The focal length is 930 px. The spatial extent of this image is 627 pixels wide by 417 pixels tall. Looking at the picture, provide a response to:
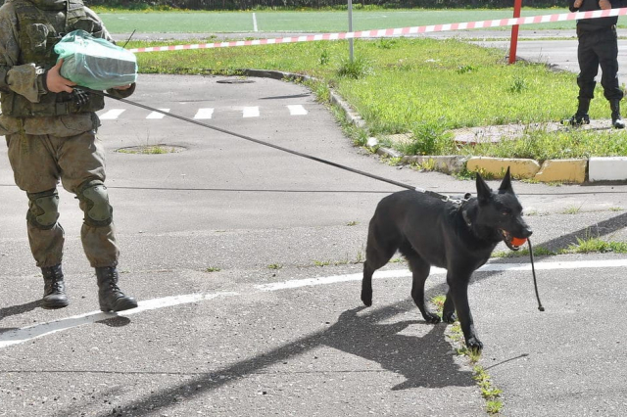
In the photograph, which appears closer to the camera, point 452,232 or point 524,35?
point 452,232

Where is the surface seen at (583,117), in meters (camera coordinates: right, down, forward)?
(2.96, -1.00, 10.07)

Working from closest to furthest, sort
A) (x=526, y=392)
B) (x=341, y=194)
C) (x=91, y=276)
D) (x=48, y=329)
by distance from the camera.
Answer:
(x=526, y=392)
(x=48, y=329)
(x=91, y=276)
(x=341, y=194)

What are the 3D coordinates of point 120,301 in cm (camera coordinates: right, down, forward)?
(-99, 48, 487)

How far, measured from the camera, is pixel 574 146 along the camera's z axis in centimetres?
848

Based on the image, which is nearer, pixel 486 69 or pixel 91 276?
pixel 91 276

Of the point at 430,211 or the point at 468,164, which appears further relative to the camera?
the point at 468,164

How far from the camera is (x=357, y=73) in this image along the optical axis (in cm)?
1620

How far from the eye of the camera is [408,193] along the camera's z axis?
4.58 metres

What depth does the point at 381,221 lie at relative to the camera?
4.69m

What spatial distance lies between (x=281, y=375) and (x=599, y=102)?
8.53 metres

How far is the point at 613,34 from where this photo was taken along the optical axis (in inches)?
381

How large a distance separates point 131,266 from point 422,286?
2065 mm

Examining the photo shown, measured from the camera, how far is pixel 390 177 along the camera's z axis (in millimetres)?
8449

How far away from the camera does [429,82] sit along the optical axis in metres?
14.8

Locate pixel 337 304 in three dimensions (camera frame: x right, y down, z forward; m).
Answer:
(0.13, 0.52, 4.99)

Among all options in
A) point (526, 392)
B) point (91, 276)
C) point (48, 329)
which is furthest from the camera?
point (91, 276)

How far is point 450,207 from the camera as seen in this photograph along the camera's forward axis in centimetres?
423

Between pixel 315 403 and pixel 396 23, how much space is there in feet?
102

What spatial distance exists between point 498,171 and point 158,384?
16.1ft

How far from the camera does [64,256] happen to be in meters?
6.19

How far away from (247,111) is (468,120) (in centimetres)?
435

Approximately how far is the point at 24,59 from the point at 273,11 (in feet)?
150
